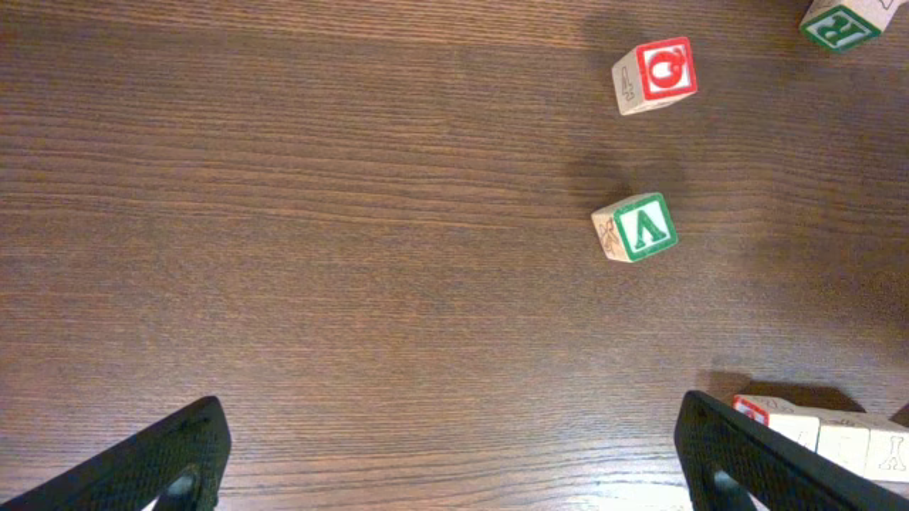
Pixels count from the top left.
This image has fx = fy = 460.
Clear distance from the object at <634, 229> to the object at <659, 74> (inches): 1.8
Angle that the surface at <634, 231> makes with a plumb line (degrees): 88
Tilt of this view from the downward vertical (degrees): 5
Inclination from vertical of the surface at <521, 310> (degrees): 90
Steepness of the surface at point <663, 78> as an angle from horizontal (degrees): 1
